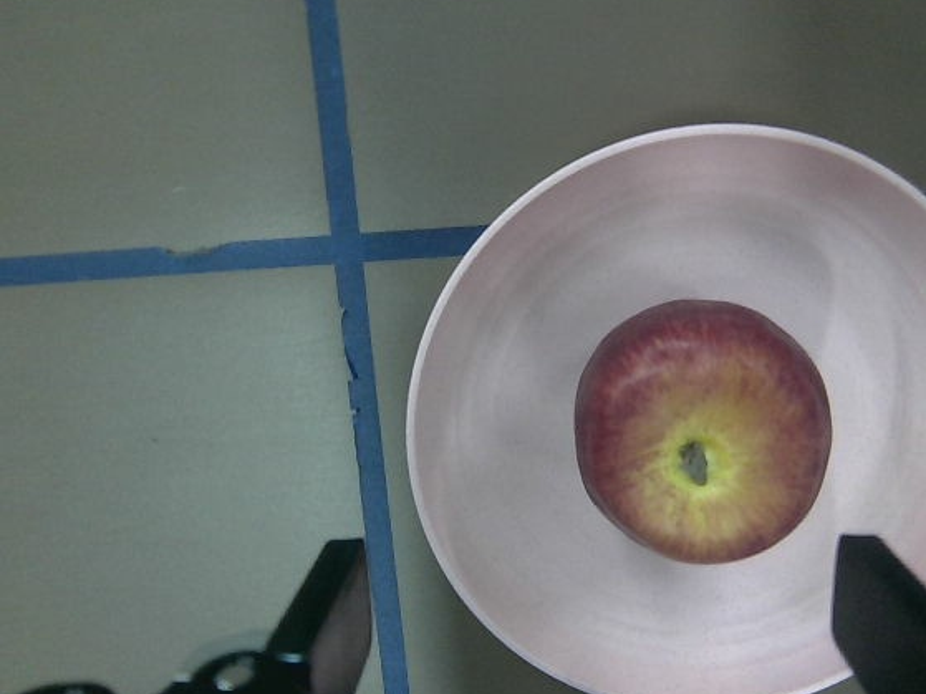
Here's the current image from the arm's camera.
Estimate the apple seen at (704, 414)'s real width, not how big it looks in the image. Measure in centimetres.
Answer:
Approximately 6.9 cm.
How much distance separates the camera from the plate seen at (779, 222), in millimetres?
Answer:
About 252 mm from the camera.
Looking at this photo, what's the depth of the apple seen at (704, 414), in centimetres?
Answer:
20.3 cm.
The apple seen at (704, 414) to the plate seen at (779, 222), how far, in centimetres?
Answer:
Roughly 8.5 cm.
